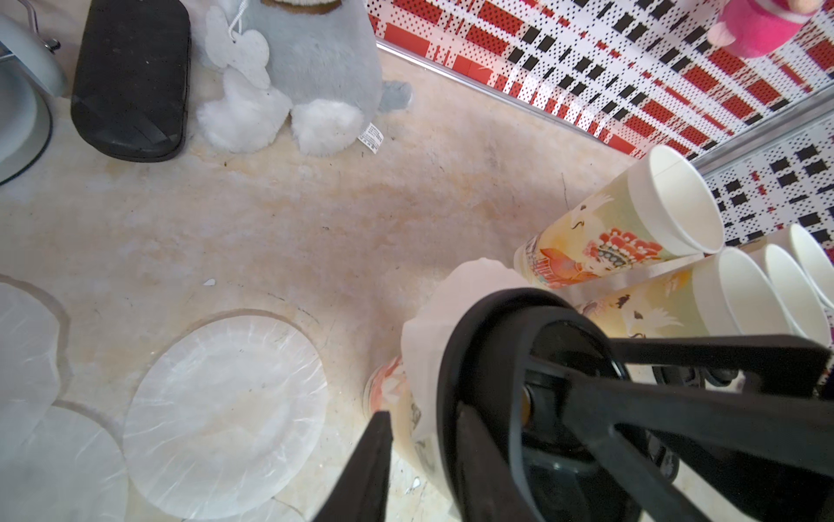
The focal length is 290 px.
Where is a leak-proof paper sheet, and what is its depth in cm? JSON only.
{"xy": [224, 423], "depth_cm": 20.4}
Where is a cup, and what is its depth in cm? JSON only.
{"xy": [650, 220], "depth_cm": 21.9}
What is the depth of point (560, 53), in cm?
46.8
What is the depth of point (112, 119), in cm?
20.8
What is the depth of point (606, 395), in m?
0.090
